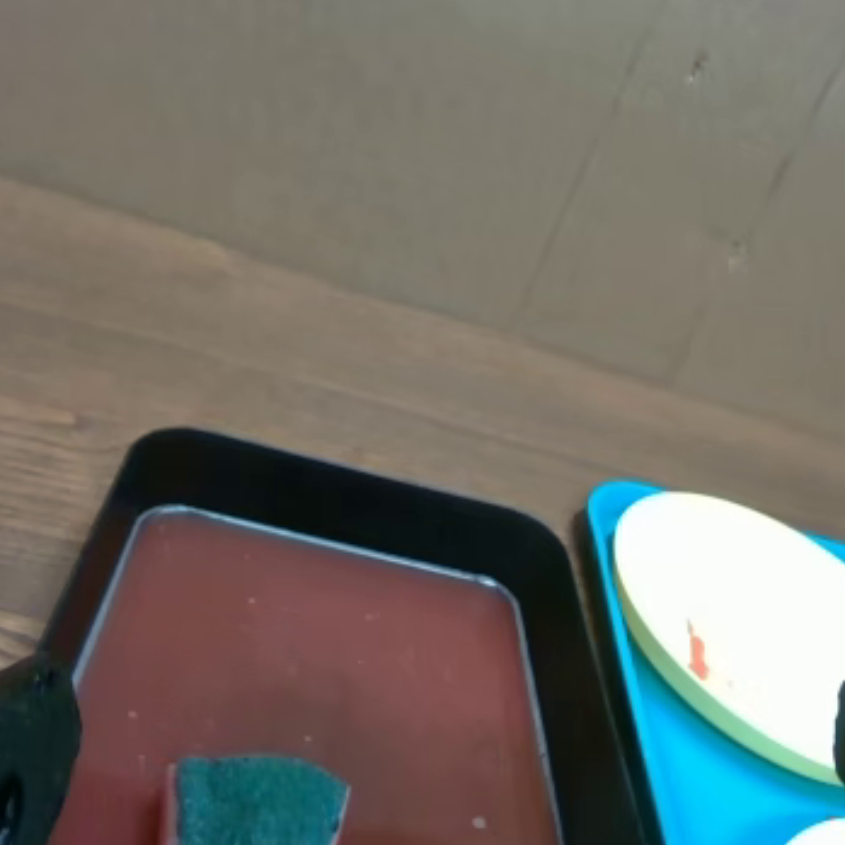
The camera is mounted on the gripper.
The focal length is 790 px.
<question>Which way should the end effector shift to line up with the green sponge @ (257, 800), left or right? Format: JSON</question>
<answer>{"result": "left"}</answer>
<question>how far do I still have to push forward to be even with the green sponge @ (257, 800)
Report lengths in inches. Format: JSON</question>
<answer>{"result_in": 2.9}</answer>
